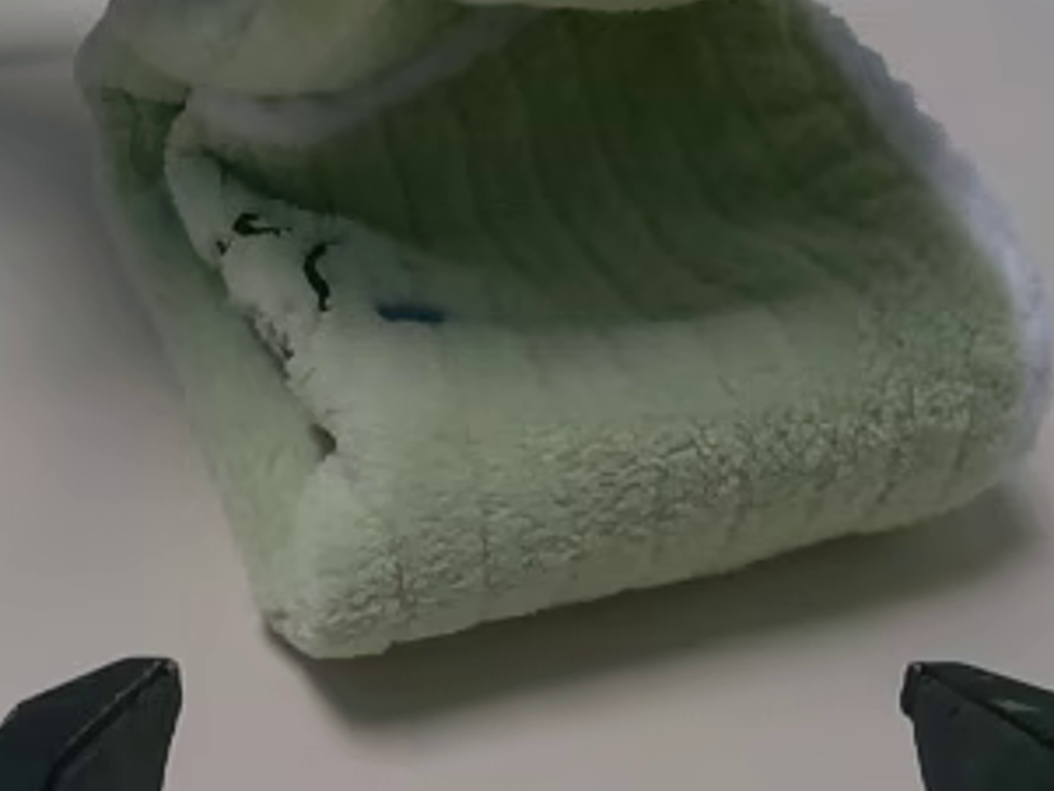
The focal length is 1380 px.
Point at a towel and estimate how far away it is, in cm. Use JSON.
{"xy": [621, 383], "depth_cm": 19.7}
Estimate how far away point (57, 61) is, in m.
0.330
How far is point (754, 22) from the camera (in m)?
0.239
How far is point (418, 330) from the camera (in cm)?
20.3
